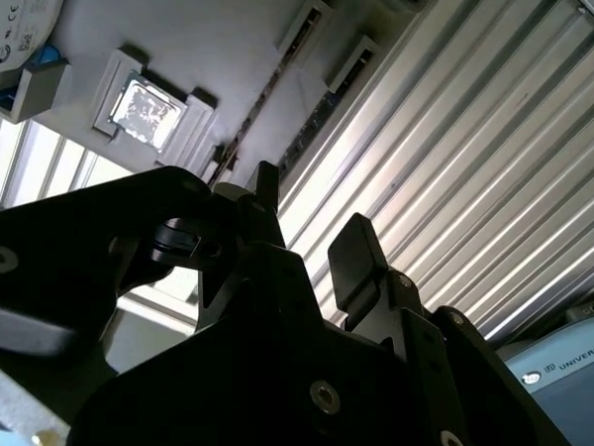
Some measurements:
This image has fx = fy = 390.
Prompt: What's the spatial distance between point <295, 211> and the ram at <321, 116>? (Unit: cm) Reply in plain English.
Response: The 3D distance between point <295, 211> and the ram at <321, 116> comes to 8.3 centimeters.

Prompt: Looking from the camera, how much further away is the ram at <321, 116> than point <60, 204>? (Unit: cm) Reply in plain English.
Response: Along the depth axis, the ram at <321, 116> lies beyond point <60, 204> by 15.8 centimeters.

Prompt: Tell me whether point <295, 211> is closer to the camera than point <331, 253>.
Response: No.

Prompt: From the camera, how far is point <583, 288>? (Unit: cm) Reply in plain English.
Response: Point <583, 288> lies at roughly 34.8 centimeters from the camera.

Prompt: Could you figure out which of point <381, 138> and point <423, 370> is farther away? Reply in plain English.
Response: Ranking point <381, 138> and point <423, 370> by depth, the farther comes out as point <381, 138>.

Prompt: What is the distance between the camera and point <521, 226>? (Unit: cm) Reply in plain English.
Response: The depth of point <521, 226> is 31.1 centimeters.

